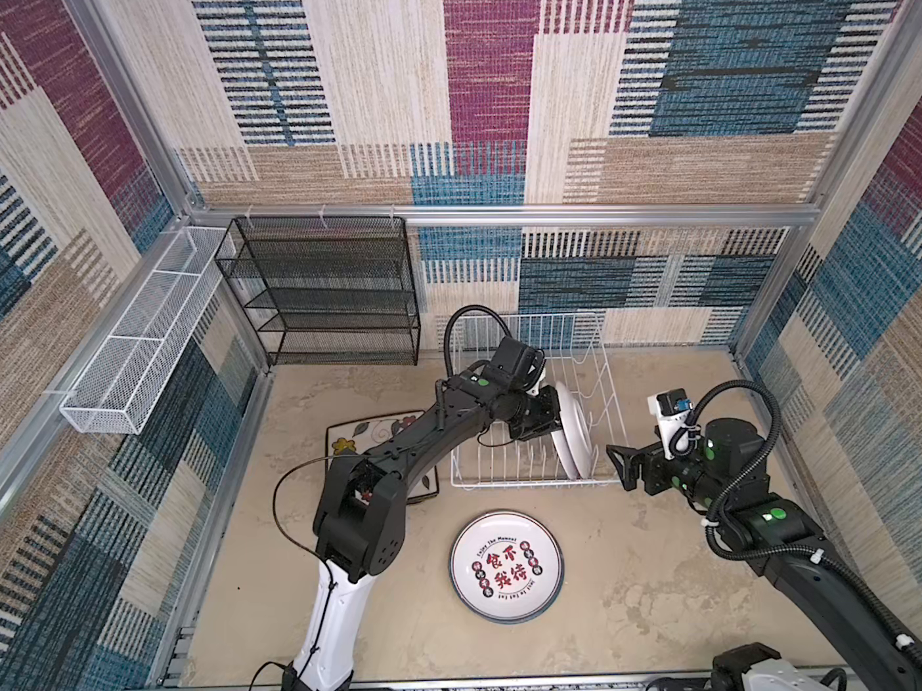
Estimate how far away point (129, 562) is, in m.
0.799
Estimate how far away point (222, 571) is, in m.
0.920
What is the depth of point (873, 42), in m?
0.768
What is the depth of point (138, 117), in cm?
79.5
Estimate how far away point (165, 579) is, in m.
0.879
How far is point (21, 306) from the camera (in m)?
0.615
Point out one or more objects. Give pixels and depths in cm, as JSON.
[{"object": "black wire shelf", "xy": [315, 289], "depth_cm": 111.2}]
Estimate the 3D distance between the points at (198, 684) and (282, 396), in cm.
60.2
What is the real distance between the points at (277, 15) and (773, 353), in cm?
114.5
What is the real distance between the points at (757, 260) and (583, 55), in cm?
58.6
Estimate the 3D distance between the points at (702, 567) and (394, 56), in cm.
98.7
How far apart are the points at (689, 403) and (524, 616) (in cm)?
43.6
